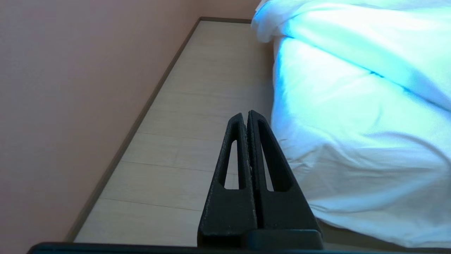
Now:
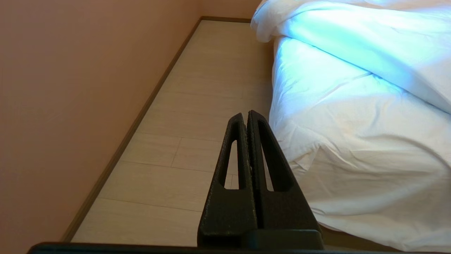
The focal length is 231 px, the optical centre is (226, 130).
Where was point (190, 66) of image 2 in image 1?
[189, 67]
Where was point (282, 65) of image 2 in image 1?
[283, 65]
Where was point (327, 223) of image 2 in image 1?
[330, 220]
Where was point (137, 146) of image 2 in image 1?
[139, 147]
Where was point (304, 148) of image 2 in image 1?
[309, 146]
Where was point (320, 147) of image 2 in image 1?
[324, 145]
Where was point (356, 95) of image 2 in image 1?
[358, 93]
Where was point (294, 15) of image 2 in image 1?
[295, 16]
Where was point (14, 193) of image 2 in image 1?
[18, 193]
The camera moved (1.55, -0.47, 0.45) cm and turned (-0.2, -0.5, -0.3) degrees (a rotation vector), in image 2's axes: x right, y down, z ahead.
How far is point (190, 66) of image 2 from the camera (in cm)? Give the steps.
Match in image 1: (189, 67)
Lens distortion: small
Without the rotation = (189, 67) rotated by (0.2, 0.5, 0.3) degrees = (191, 66)
Disparity in x = 191 - 190 = 1 px, too small to triangulate
Depth by eye ≈ 170.5 cm
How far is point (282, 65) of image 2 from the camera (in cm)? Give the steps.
Match in image 1: (283, 65)
Lens distortion: small
Without the rotation = (283, 65) rotated by (0.2, 0.5, 0.3) degrees = (286, 64)
Disparity in x = 286 - 282 = 4 px, too small to triangulate
Depth by eye ≈ 71.5 cm
